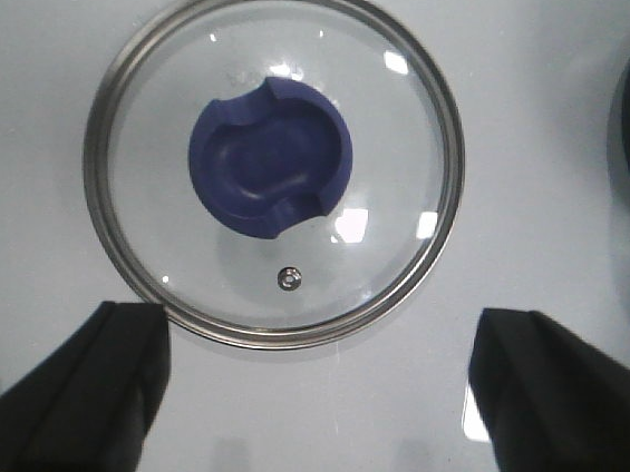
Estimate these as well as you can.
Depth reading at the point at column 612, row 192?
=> roughly 263 mm
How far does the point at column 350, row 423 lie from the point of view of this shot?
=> roughly 269 mm
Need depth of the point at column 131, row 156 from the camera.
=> roughly 263 mm
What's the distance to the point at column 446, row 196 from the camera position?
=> roughly 259 mm
